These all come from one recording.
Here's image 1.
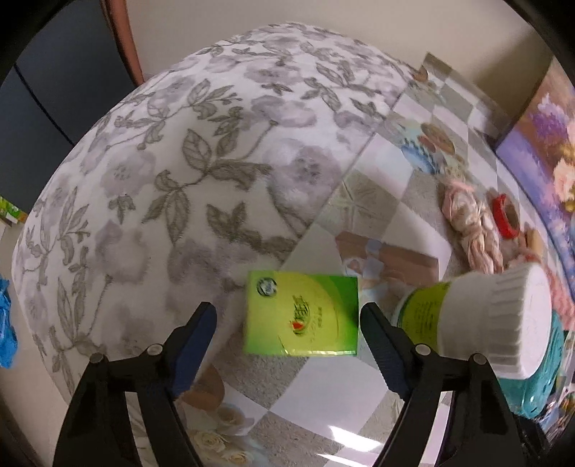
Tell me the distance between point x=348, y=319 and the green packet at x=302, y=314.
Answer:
Taking depth into account, point x=348, y=319 and the green packet at x=302, y=314 are 0.026 metres apart.
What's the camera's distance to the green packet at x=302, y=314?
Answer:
In camera coordinates, the green packet at x=302, y=314 has a depth of 0.113 metres.
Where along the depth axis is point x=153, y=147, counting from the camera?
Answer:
Point x=153, y=147 has a depth from the camera of 0.166 metres.
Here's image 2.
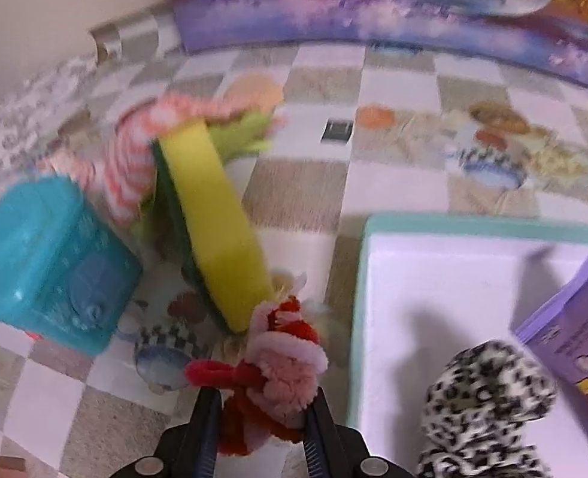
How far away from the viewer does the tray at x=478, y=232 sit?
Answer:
In this image, the depth of the tray at x=478, y=232 is roughly 0.181 metres.
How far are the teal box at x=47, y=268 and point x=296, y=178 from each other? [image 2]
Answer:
As the crow flies, the teal box at x=47, y=268 to point x=296, y=178 is 0.164 metres.
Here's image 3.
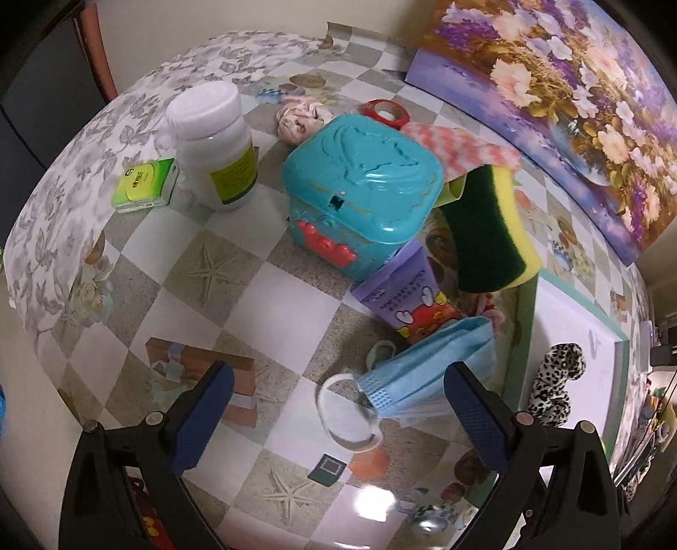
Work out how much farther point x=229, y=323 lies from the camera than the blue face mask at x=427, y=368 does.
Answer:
The distance from the camera to point x=229, y=323 exceeds that to the blue face mask at x=427, y=368 by 0.037 metres.
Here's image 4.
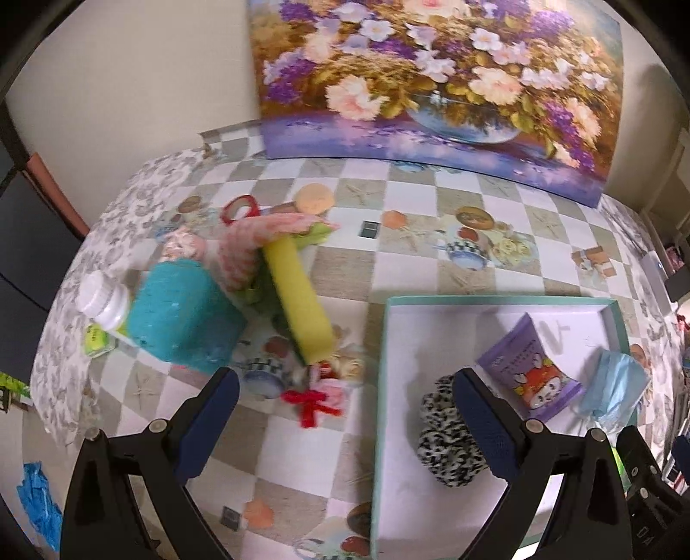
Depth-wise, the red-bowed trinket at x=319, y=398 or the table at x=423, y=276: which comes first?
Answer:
Comparing the red-bowed trinket at x=319, y=398 with the table at x=423, y=276, the nearer to the camera is the red-bowed trinket.
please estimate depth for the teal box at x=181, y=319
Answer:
The camera's distance to the teal box at x=181, y=319 comes out to 0.168 metres.
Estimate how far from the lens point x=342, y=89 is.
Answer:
The estimated depth of point x=342, y=89 from the camera is 0.290 metres.
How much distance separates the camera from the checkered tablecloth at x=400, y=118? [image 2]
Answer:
The photo places the checkered tablecloth at x=400, y=118 at a depth of 0.266 metres.
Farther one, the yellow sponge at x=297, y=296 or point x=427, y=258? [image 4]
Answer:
Between point x=427, y=258 and the yellow sponge at x=297, y=296, the one that lies farther from the camera is point x=427, y=258.
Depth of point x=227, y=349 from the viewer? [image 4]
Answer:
From where the picture was taken, point x=227, y=349 is about 0.231 metres away.
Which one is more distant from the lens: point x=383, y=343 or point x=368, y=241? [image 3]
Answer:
Looking at point x=383, y=343 and point x=368, y=241, the one further back is point x=383, y=343.
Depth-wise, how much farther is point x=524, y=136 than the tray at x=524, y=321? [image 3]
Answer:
Relative to the tray at x=524, y=321, point x=524, y=136 is further back by 0.086 metres.
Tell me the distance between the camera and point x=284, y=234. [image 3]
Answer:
Point x=284, y=234 has a depth from the camera of 0.204 metres.
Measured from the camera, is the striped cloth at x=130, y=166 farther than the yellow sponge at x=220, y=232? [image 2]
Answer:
yes
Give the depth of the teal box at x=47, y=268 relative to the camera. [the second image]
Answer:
From where the picture was taken, the teal box at x=47, y=268 is about 0.143 metres away.
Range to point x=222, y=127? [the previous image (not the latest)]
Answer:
The depth of point x=222, y=127 is 0.126 metres.
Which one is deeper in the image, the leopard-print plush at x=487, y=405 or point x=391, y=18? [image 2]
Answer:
Comparing the leopard-print plush at x=487, y=405 and point x=391, y=18, the more distant object is point x=391, y=18.
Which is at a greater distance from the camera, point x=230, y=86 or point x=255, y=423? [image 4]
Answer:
Of point x=230, y=86 and point x=255, y=423, the camera is farther from point x=230, y=86.
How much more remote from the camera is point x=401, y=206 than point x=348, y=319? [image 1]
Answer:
Measured from the camera, point x=401, y=206 sits behind point x=348, y=319 by 0.048 metres.
